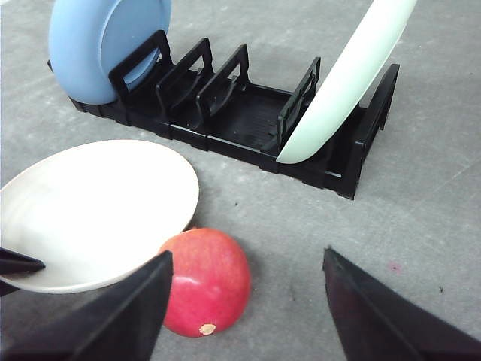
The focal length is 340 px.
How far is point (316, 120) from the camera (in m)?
0.246
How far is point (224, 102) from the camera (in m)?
0.417
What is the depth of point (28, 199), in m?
0.369
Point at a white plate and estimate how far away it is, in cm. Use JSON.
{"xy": [92, 210], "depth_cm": 37.1}
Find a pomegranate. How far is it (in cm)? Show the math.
Position in the image: (211, 280)
Edge pixels: (202, 228), (209, 334)
Apparent size = sqrt((209 - 202)**2 + (334 - 228)**2) = 106 px
Real size ~ 7.6 cm
Distance = focal length * real size / apparent size = 340 * 7.6 / 106 = 24.4 cm
